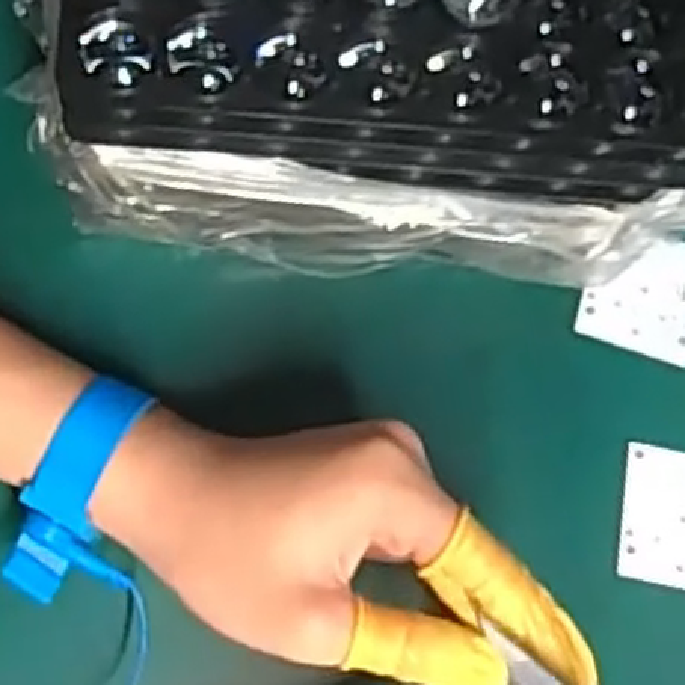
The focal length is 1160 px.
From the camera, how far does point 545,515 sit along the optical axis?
1.483 feet

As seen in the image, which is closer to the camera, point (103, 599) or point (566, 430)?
point (103, 599)

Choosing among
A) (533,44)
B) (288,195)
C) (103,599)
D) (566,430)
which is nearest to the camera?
(533,44)

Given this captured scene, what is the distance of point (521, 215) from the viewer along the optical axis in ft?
1.241

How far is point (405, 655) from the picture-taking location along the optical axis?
34.8cm

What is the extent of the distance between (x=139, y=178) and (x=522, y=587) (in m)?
0.161

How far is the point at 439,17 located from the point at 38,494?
0.188m

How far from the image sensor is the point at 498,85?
32.3cm

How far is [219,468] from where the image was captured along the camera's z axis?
35.0 centimetres

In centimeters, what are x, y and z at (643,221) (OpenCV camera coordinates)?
(9.3, -3.9, 37.9)

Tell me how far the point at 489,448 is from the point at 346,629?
136 millimetres

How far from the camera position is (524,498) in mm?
455

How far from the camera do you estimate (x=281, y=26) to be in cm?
31.1

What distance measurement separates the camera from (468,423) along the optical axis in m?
0.463

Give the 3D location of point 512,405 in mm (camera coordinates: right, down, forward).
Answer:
(63, 22, 460)

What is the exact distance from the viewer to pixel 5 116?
16.88 inches

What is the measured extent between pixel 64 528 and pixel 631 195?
0.675 ft

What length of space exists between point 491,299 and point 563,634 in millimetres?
155

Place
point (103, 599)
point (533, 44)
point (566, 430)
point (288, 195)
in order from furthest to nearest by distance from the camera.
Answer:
point (566, 430)
point (103, 599)
point (288, 195)
point (533, 44)

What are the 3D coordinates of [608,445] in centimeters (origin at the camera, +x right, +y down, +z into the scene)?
(9.6, 3.6, 45.3)

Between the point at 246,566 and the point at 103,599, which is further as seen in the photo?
the point at 103,599

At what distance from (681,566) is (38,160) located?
27.5 centimetres
